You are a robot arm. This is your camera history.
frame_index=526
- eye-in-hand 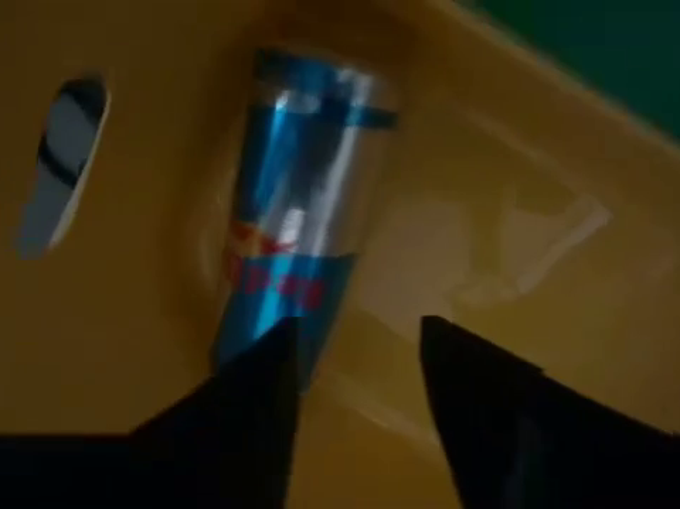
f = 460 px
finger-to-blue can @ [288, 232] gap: 6.6 cm
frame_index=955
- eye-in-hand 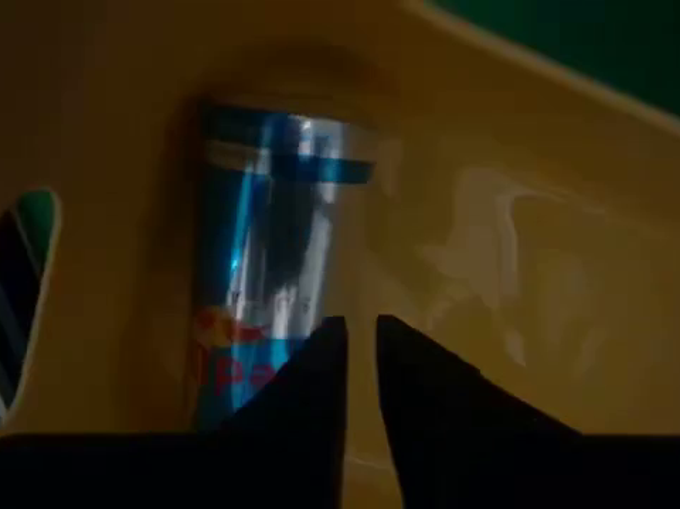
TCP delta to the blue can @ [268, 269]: 2.3 cm left / 0.7 cm up / 2.8 cm forward
